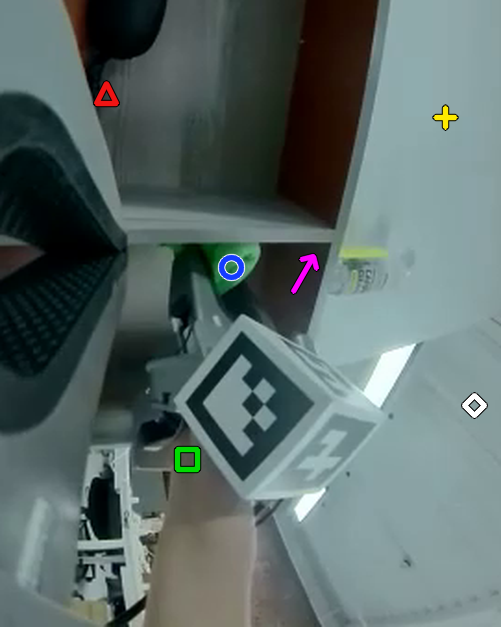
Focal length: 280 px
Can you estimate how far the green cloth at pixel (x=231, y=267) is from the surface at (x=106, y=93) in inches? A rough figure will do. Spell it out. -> Eight inches.
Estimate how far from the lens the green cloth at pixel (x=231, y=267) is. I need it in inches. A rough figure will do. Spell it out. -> Nine inches.
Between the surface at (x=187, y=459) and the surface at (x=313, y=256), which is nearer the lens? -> The surface at (x=187, y=459).
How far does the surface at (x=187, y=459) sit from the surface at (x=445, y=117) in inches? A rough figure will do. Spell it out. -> Twenty-one inches.
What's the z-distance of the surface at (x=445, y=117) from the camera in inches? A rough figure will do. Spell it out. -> Twelve inches.
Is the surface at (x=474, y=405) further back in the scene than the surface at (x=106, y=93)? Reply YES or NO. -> YES.
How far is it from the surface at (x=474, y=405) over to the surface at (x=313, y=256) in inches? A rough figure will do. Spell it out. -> Seventy-seven inches.
